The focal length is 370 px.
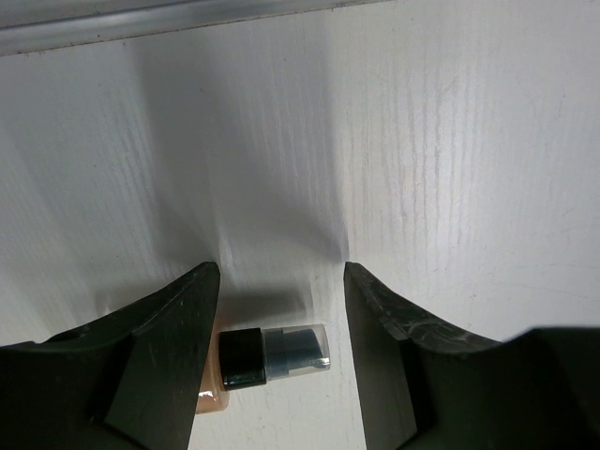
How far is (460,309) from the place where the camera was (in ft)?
0.580

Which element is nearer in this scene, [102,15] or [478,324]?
[102,15]

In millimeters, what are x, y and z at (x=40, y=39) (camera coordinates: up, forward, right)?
(57, 110, -76)

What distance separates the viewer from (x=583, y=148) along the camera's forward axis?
0.144 meters

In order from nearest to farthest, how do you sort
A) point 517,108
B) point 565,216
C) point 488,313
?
point 517,108
point 565,216
point 488,313

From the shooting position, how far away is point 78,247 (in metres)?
0.138

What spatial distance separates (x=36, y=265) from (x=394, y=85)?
0.148 m

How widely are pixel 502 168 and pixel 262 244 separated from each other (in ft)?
0.327

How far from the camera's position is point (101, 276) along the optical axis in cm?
14.5

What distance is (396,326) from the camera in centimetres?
8.2

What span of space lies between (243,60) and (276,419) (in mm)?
177

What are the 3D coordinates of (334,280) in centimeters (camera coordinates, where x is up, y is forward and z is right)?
(-2.3, 15.9, 1.8)

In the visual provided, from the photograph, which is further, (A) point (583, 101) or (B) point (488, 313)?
(B) point (488, 313)

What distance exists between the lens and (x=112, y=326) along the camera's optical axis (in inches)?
3.20

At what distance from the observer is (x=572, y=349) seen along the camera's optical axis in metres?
0.032

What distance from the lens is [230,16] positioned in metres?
0.115

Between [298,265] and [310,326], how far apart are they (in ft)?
0.092
